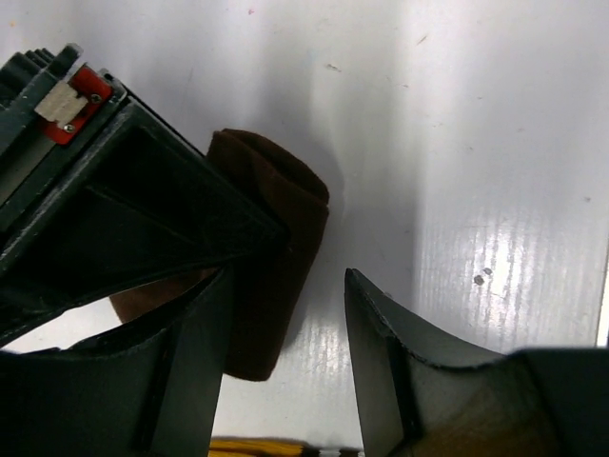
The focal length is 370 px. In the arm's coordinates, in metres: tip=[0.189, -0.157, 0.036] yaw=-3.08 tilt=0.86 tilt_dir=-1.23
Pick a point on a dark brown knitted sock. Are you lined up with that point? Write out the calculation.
Dark brown knitted sock: pixel (267, 173)
Spot straight below the gripper: (294, 272)
Error right in the image ~ -0.003 m
Error up in the image ~ 0.039 m
Image right, in the arm's axes = (cos(yaw), sin(yaw)) = (cos(-3.08), sin(-3.08)) = (-0.998, -0.062)
Image up, in the arm's axes = (-sin(yaw), cos(yaw)) = (0.062, -0.998)
Move = error right * image right + error up * image up = -0.003 * (-0.998, -0.062) + 0.039 * (0.062, -0.998) = (0.005, -0.039) m
New position = tip + move = (0.189, -0.157) + (0.005, -0.039) = (0.194, -0.196) m
Length of the move = sqrt(0.005**2 + (-0.039)**2) = 0.039 m
Lined up (within 0.02 m)? 0.039 >= 0.02, so no
